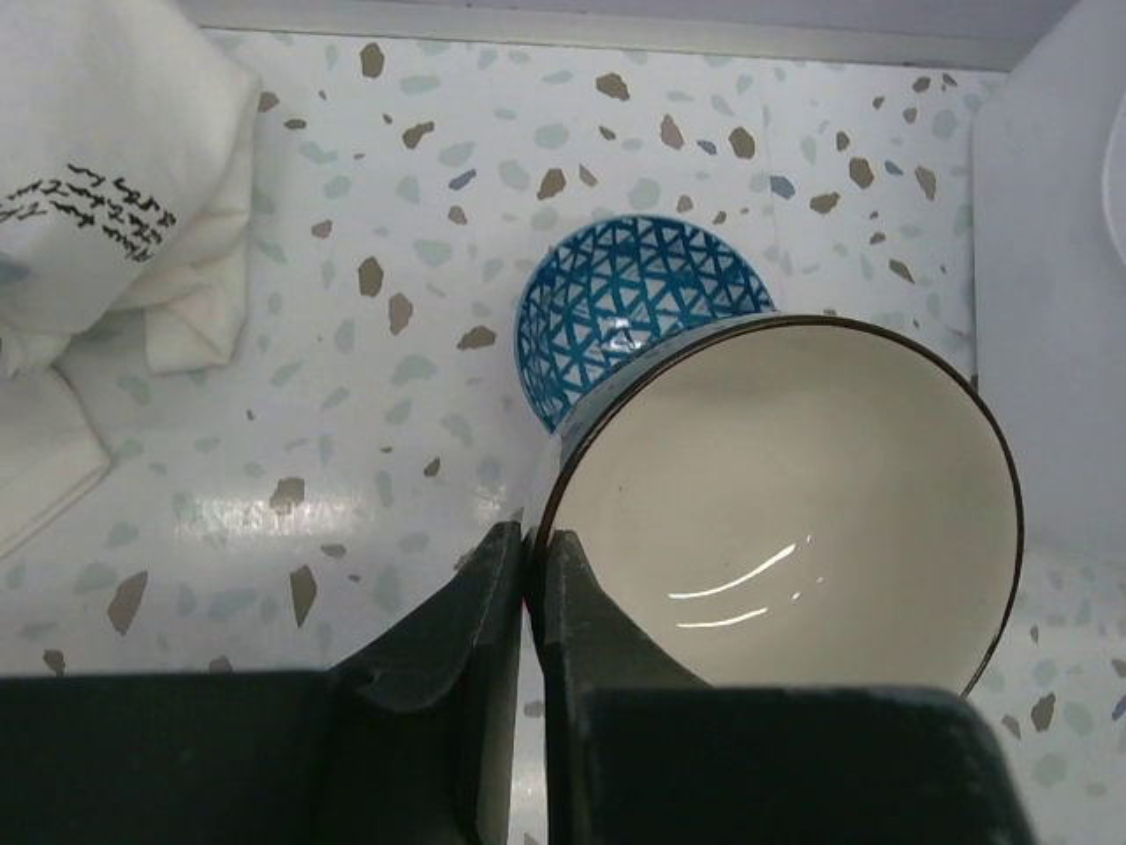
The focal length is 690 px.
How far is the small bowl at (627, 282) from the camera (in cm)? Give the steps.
True span ≈ 10.6 cm
Edges: (516, 357), (725, 243)
Span in the image = sqrt((725 - 516)^2 + (357 - 243)^2) = 238 px
Depth = focal length * true span / span in the image = 690 * 10.6 / 238 = 30.7 cm
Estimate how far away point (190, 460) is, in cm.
31.1
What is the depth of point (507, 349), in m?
0.340
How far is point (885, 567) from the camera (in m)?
0.175
